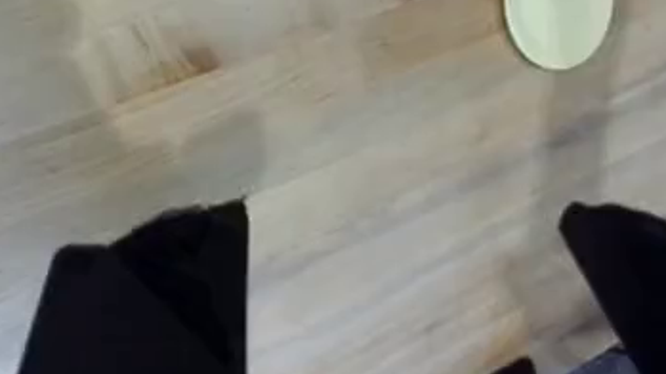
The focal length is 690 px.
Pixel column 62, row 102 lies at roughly 41.1 cm from the camera.
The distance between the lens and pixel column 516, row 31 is 56.9 cm.
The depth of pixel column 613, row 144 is 64.6 cm.
